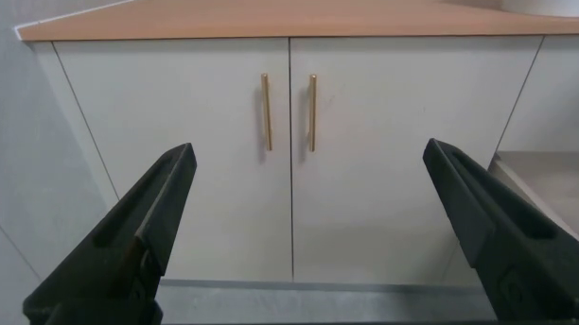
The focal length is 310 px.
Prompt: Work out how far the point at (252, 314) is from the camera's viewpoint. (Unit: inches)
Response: I'd say 34.0 inches.

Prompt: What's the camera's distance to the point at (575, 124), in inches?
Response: The depth is 21.7 inches.

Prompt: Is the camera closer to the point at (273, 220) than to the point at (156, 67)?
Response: No

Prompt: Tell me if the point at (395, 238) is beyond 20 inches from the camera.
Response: Yes

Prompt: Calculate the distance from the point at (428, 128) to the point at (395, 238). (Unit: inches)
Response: That's roughly 11.6 inches.

